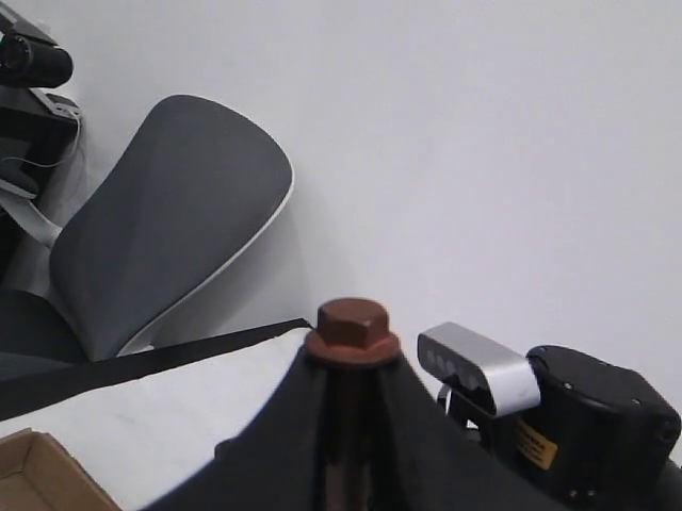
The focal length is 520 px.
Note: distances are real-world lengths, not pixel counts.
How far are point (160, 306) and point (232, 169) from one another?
25.7cm

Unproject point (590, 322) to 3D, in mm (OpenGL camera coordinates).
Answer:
(333, -120, -710)

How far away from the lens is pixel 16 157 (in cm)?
117.8

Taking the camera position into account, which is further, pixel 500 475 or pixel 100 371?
pixel 100 371

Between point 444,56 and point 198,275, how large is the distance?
0.506 meters

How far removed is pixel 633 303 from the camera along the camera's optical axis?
68.2 cm

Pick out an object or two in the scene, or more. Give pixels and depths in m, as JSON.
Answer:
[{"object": "rusty bolt", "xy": [354, 322], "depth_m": 0.101}]

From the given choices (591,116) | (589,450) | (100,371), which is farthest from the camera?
(591,116)

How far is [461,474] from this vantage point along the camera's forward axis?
0.070 meters

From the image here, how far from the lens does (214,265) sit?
839mm

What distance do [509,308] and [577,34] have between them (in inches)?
14.80

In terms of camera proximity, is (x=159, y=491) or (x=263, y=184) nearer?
(x=159, y=491)

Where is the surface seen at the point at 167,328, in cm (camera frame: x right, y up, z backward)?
(-36.9, -20.4, -112.0)

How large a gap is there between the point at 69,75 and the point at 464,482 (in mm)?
992

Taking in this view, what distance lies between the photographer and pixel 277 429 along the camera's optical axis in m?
0.081

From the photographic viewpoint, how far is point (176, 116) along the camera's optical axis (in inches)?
40.06

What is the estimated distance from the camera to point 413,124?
2.666ft

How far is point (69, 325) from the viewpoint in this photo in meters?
1.065
